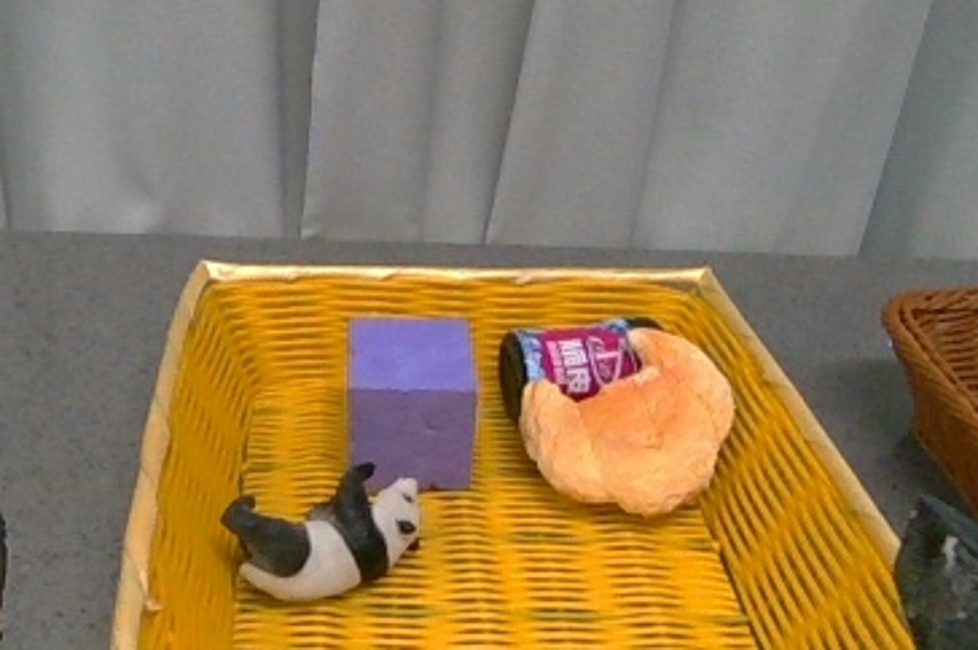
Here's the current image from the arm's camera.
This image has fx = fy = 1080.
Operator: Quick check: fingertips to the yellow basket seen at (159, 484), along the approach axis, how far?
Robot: Ignoring sideways offset, the yellow basket seen at (159, 484) is ahead of the fingertips along the gripper's axis by 253 mm.
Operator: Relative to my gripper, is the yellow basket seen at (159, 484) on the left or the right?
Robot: The side of the gripper that the yellow basket seen at (159, 484) is on is the left.
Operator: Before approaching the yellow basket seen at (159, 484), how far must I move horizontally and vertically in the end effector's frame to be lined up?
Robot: The in-plane displacement from the gripper axis to the yellow basket seen at (159, 484) amounts to 81 mm left and 191 mm down.
